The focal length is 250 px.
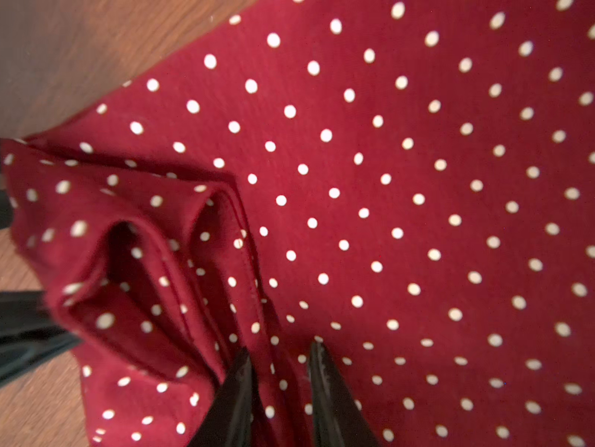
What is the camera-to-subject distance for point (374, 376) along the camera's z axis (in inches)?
3.72

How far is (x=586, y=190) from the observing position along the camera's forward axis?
8.4 centimetres

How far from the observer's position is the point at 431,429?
0.305 ft

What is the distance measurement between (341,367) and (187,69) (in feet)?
0.380

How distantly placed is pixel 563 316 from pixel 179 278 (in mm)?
130

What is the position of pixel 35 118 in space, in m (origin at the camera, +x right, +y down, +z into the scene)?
(-0.106, -0.039, 0.097)

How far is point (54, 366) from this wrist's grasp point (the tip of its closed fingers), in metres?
0.107

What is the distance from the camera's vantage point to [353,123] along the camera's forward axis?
0.284ft

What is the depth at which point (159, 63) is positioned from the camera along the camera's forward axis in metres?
0.088

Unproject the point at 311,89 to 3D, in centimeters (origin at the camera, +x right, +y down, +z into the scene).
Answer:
(0.5, -4.3, 8.6)

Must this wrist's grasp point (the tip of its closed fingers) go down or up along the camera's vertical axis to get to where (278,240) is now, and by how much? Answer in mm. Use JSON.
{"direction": "up", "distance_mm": 44}

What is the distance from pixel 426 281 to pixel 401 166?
0.127 feet

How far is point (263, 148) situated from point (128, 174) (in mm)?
49

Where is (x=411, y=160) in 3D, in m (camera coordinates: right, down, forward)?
(0.039, -0.020, 0.087)

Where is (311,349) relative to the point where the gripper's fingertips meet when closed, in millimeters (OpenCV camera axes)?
(7, -6, -2)

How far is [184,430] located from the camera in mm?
93

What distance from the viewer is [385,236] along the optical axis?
3.52 inches

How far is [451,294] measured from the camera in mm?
89

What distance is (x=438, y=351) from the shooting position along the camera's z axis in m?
0.092

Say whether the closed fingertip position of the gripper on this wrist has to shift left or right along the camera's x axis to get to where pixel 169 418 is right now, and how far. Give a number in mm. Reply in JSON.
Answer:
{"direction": "left", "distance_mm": 46}

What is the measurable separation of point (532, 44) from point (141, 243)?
14.1 cm

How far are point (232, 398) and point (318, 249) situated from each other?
0.049 metres
